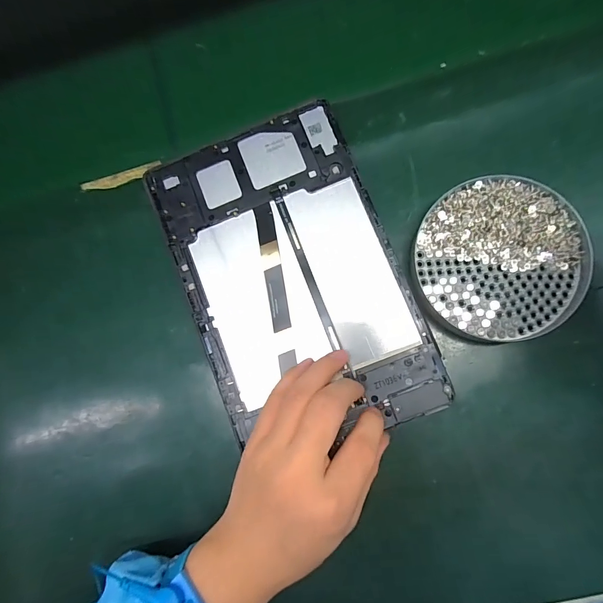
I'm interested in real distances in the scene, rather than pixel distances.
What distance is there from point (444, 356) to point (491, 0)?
28.9 centimetres

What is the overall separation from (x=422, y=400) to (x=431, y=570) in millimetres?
117

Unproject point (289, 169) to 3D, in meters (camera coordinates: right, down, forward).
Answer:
(-0.009, -0.098, 0.279)

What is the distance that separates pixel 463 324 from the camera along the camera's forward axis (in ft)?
0.834

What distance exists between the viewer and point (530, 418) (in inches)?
10.11

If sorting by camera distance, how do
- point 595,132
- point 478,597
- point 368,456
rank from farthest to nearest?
point 595,132
point 478,597
point 368,456

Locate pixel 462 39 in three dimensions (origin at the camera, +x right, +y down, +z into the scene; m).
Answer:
(0.129, -0.209, 0.301)

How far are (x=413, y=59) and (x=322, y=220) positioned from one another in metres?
0.158

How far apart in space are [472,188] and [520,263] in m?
0.062

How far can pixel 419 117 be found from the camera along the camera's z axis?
0.957ft

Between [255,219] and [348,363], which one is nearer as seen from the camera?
[348,363]

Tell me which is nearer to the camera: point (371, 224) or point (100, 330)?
point (371, 224)

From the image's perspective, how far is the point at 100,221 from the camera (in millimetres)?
305

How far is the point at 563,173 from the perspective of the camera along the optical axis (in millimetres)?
273

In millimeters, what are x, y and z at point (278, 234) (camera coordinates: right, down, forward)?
(-17, -49, 274)

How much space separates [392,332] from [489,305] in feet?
0.228

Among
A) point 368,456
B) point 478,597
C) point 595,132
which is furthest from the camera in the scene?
point 595,132

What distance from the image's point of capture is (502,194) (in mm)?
257

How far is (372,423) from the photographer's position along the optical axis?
221 mm

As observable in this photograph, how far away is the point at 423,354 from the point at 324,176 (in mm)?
146

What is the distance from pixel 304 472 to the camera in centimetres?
19.0

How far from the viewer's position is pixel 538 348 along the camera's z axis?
0.263 meters
